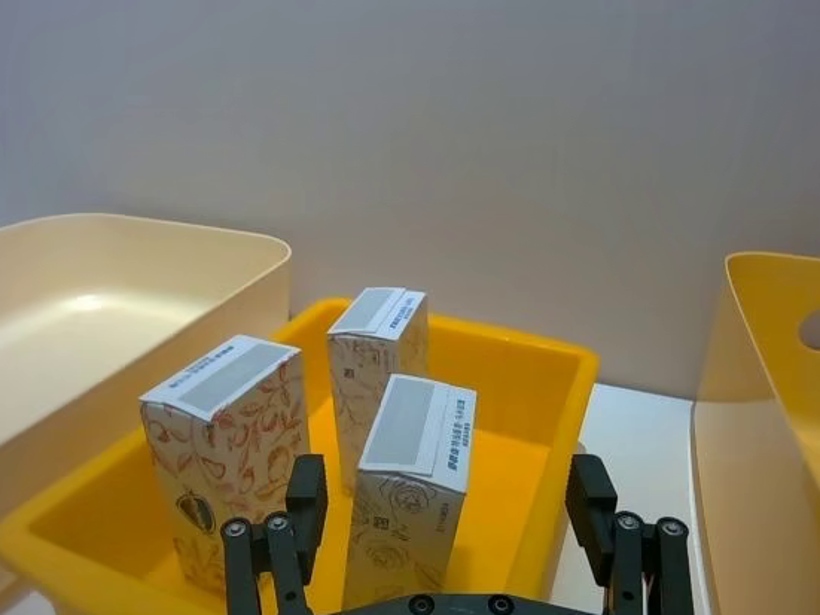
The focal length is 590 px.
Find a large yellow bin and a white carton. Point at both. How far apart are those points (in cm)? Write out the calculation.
Large yellow bin: pixel (795, 544), depth ≈ 18.4 cm
White carton: pixel (415, 460), depth ≈ 18.7 cm
Difference in the image plane ≈ 12.4 cm
Depth difference = 18.7 - 18.4 = 0.3 cm
Distance = √(difference in the image plane² + depth difference²) = √(12.4² + 0.3²) = 12.4 cm
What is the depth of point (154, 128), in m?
0.48
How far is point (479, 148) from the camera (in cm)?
39.8
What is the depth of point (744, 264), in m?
0.36
